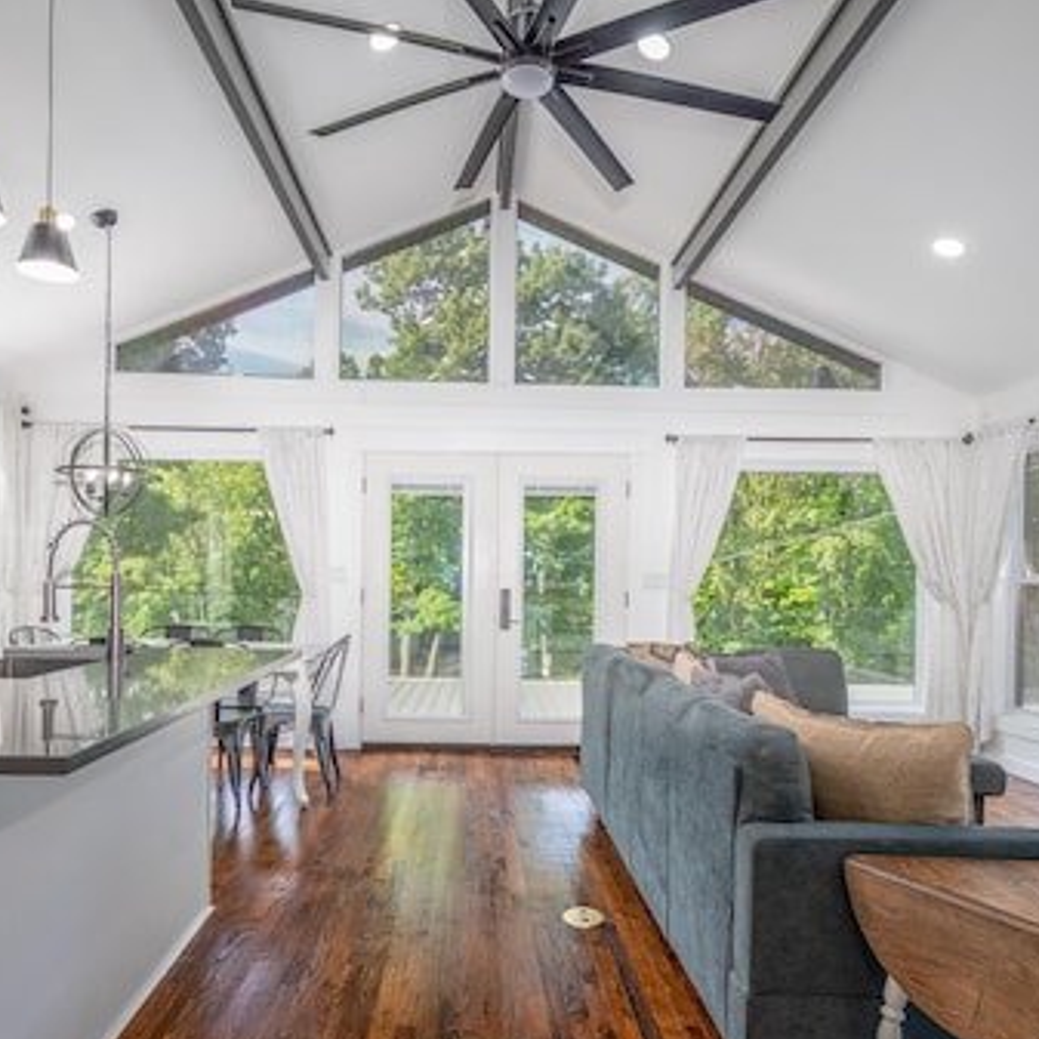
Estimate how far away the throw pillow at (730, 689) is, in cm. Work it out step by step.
Opposite edges: (692, 673), (769, 689)
Real size ≈ 28.8 cm
Apparent size = sqrt((769 - 692)^2 + (689 - 673)^2) = 79 px
Focal length ≈ 830 px
Distance from the camera = focal length * real size / apparent size = 830 * 28.8 / 79 = 302.6 cm
